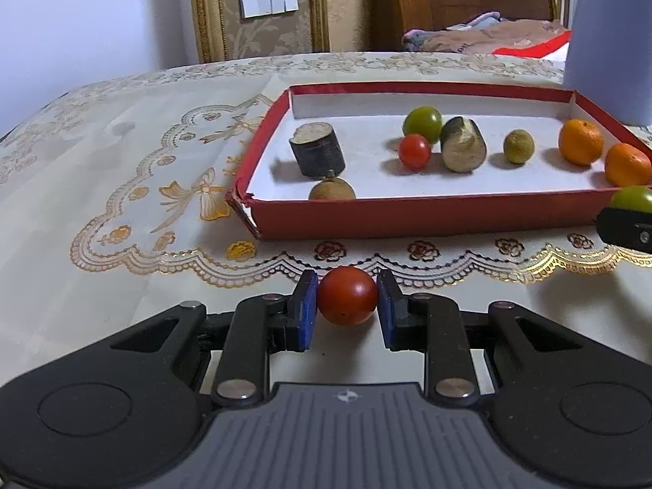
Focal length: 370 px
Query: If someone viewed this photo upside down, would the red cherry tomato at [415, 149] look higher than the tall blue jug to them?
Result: yes
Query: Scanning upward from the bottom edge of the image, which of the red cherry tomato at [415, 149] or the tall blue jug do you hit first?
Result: the red cherry tomato
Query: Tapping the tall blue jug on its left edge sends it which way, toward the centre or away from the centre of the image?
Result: away from the centre
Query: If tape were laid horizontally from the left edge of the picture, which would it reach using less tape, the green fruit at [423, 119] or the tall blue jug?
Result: the green fruit
